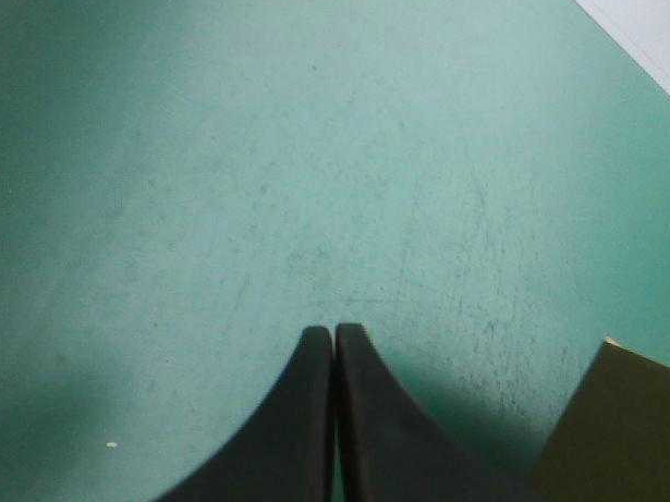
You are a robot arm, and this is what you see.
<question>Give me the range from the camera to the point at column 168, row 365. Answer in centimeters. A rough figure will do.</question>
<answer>22 centimeters or so.</answer>
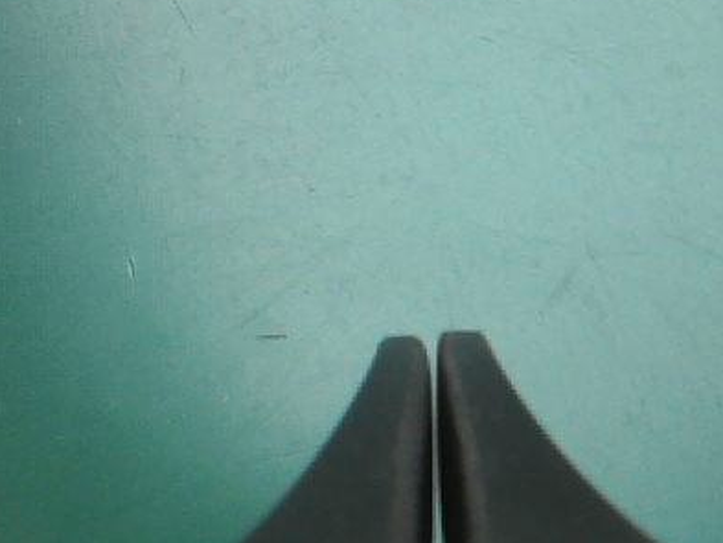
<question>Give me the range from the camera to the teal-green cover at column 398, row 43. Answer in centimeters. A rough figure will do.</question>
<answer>33 centimeters or so.</answer>
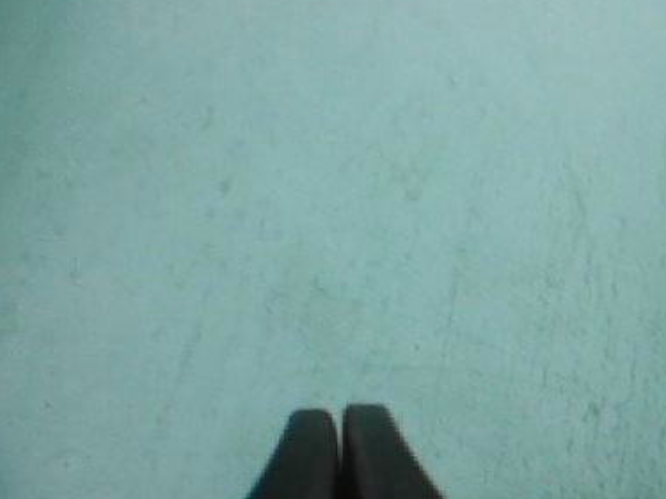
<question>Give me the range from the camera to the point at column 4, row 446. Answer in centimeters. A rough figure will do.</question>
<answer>22 centimeters or so.</answer>
